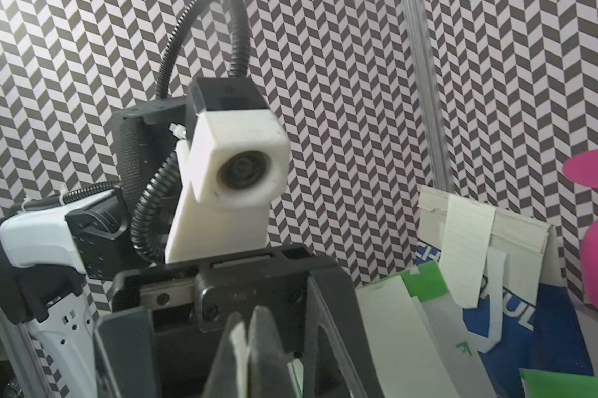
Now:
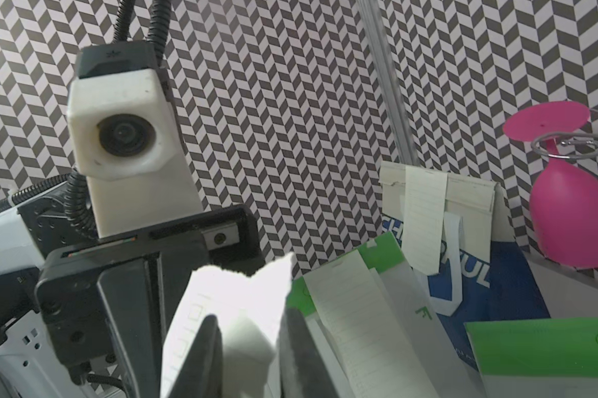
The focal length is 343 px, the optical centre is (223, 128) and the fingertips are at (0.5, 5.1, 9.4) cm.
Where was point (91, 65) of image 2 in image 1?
[215, 99]
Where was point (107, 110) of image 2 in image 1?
[244, 146]
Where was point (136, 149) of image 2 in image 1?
[249, 183]
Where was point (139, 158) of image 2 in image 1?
[249, 191]
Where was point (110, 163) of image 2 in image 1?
[225, 195]
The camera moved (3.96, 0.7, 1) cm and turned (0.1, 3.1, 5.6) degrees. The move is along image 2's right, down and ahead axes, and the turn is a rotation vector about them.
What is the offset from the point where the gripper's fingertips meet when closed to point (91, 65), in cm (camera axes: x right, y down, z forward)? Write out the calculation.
Same point in image 1: (215, 99)
Lens distortion: small
Without the rotation = (215, 99) rotated by (-0.1, -3.1, -5.6) degrees = (194, 101)
Disparity in x = 194 - 91 = 103 px
Pixels from centre = 194 - 223 = -29 px
Depth = (focal length × move right - pixels from centre × move ahead) / disparity = (343 × 3.96 - (-29) × 1) / 103 = (1358.28 - (-29)) / 103 = 1387.28 / 103 = 13.5 cm
Right of the camera ≈ -5.2 cm
Down from the camera ≈ -2.3 cm
Offset = (right, down, depth) - fingertips = (-5.2, -2.3, 13.5) - (0.5, 5.1, 9.4) = (-5.7, -7.4, 4.1) cm
If I closed now, would that point be between the fingertips? no
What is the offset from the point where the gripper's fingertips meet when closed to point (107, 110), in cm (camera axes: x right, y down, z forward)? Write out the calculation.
Same point in image 1: (244, 146)
Lens distortion: small
Without the rotation = (244, 146) rotated by (-0.1, -3.1, -5.6) degrees = (227, 145)
Disparity in x = 227 - 107 = 120 px
Pixels from centre = 227 - 223 = 4 px
Depth = (focal length × move right - pixels from centre × move ahead) / disparity = (343 × 3.96 - 4 × 1) / 120 = (1358.28 - 4) / 120 = 1354.28 / 120 = 11.3 cm
Right of the camera = (x - centre x) × depth / focal length = (107 - 223) × 11.3 / 343 = -3.8 cm
Down from the camera = (y - centre y) × depth / focal length = (110 - 128) × 11.3 / 343 = -0.6 cm
Offset = (right, down, depth) - fingertips = (-3.8, -0.6, 11.3) - (0.5, 5.1, 9.4) = (-4.3, -5.7, 1.9) cm
If I closed now, would that point be between the fingertips? no
